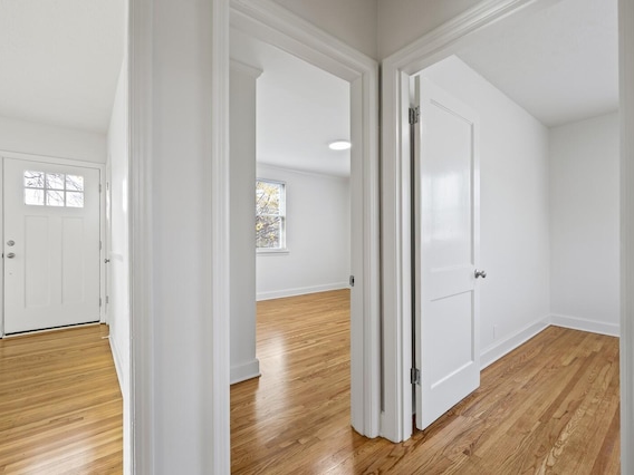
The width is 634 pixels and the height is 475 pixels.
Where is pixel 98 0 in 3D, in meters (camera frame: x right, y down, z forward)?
(-1.23, -1.33, 1.69)

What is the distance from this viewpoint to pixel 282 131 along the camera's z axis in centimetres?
395

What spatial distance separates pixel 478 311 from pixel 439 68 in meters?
1.72

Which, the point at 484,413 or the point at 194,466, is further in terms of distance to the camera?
the point at 484,413

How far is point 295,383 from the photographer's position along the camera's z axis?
7.72 feet

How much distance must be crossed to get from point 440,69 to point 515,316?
2418 millimetres

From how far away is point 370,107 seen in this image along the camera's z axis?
1.69 metres

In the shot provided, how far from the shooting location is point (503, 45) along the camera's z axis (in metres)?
2.29

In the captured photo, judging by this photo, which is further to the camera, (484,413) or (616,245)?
(616,245)

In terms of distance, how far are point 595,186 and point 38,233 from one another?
6372 millimetres

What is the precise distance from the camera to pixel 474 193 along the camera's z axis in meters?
2.21

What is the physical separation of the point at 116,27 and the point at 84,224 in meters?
2.71

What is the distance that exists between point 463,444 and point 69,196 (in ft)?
15.0

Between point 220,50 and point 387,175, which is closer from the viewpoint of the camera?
point 220,50

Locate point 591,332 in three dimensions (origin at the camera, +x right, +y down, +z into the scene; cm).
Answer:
(305, 107, 365)

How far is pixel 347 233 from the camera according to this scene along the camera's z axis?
7320mm

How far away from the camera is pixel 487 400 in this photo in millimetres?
2158

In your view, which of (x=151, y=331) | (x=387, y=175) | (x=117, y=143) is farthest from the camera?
(x=117, y=143)

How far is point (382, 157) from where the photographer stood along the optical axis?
1723 millimetres

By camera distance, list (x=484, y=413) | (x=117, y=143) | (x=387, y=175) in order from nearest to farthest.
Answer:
(x=387, y=175)
(x=484, y=413)
(x=117, y=143)

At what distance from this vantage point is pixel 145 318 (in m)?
0.97

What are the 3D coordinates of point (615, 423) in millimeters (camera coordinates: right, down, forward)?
(1725, 1078, 1905)

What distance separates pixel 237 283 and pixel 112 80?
6.66ft
